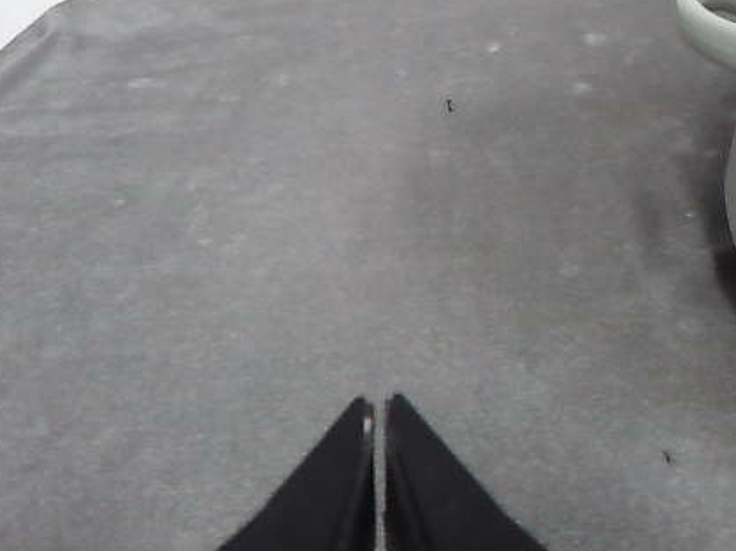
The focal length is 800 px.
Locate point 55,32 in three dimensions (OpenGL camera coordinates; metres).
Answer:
(-0.264, 0.206, -0.673)

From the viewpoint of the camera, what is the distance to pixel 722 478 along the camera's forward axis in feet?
0.808

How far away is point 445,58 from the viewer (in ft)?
1.740

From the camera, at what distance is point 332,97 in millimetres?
501

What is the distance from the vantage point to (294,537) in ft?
0.287

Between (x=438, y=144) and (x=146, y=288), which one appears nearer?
(x=146, y=288)

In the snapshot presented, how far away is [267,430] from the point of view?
28.5 centimetres

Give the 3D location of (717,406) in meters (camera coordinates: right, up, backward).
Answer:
(0.117, -0.044, -0.268)

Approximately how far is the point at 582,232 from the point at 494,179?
6.2cm

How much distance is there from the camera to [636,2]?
0.568 m

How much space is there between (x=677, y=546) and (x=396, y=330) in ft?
0.421

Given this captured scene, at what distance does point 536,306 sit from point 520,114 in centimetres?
16.9

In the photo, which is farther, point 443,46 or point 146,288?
point 443,46

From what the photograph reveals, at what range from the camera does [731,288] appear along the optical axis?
313 millimetres

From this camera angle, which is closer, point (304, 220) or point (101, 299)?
point (101, 299)

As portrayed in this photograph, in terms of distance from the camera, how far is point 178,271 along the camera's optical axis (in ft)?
1.208

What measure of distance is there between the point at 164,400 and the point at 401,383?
0.089 m

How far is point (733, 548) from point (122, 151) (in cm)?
38.0

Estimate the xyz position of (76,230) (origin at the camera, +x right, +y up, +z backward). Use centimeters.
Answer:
(-14.7, 2.3, -40.7)

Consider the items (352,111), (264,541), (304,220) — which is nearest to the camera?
(264,541)

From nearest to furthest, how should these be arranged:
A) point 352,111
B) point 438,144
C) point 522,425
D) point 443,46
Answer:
point 522,425 → point 438,144 → point 352,111 → point 443,46

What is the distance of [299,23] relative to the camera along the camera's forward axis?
2.025ft

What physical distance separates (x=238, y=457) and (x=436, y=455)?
0.182 meters
